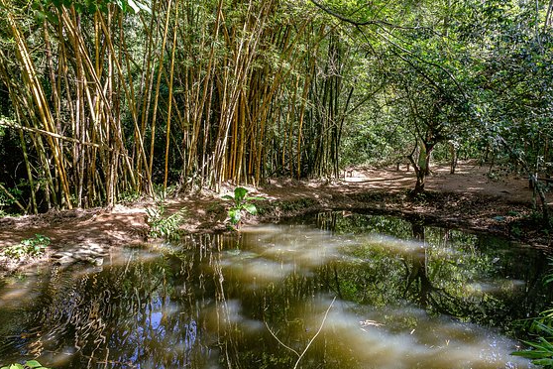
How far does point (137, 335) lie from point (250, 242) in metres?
2.38

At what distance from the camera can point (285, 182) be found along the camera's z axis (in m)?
7.70

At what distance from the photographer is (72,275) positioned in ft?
10.9

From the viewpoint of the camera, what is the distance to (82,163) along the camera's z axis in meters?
4.60

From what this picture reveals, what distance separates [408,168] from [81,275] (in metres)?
10.4

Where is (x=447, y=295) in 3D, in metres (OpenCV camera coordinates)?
(1.62, 1.04, 3.45)

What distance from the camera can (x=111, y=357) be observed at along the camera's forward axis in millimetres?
2162

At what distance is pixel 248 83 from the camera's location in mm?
6171

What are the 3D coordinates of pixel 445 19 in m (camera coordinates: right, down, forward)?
(3.35, -3.31, 6.79)

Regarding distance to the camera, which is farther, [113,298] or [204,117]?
[204,117]

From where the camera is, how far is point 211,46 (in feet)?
15.9

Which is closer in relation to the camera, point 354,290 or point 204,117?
point 354,290

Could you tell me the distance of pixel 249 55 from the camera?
17.5ft

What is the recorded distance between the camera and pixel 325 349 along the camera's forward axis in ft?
7.98

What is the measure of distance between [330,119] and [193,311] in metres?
6.15

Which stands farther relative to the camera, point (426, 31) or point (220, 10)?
point (220, 10)

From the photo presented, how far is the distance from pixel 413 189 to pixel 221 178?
433 cm

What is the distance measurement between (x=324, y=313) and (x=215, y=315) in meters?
0.89

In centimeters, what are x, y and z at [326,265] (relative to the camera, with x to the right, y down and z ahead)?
(55, 91, 399)

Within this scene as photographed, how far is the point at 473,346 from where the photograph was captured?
8.43 feet

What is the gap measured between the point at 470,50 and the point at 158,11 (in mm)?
4235

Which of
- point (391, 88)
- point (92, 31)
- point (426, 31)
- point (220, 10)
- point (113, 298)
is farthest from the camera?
point (391, 88)

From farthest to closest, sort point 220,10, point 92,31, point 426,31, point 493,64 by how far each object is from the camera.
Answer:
point 92,31
point 220,10
point 493,64
point 426,31
